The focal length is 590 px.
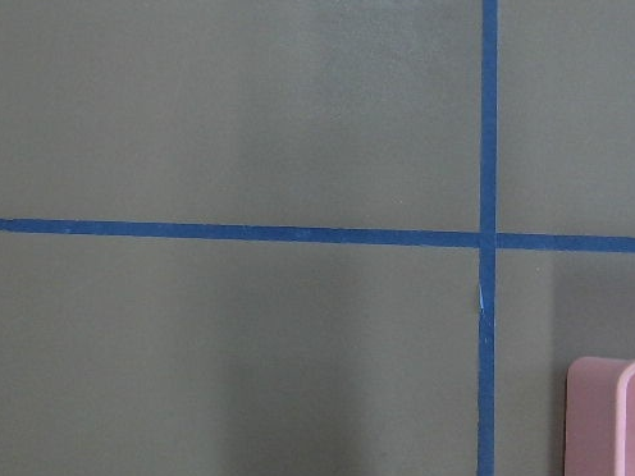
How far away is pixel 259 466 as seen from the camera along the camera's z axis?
0.390m

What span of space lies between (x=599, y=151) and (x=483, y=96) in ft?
0.269

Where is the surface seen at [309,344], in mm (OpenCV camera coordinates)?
(-6, 70, 393)

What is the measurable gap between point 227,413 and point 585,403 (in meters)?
0.217

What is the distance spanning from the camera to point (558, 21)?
395 millimetres

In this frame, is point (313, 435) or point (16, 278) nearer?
point (313, 435)

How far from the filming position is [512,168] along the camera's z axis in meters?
0.390

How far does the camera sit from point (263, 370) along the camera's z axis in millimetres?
395

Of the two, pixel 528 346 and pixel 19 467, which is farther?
pixel 19 467

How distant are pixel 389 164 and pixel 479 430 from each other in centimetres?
17.9

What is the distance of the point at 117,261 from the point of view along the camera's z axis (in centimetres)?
41.1

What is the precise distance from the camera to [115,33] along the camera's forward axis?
0.425m

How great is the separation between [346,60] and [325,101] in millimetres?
32

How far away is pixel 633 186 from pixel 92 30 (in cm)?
38.9

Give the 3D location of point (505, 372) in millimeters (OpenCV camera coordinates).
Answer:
(118, 85, 380)

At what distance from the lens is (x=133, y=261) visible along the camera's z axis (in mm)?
410

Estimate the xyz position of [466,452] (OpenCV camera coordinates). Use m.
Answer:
(0.093, 0.134, 0.378)

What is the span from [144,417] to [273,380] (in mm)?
92

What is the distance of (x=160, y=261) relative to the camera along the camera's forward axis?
0.408m

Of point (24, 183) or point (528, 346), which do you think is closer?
point (528, 346)

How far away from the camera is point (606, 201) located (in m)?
0.383
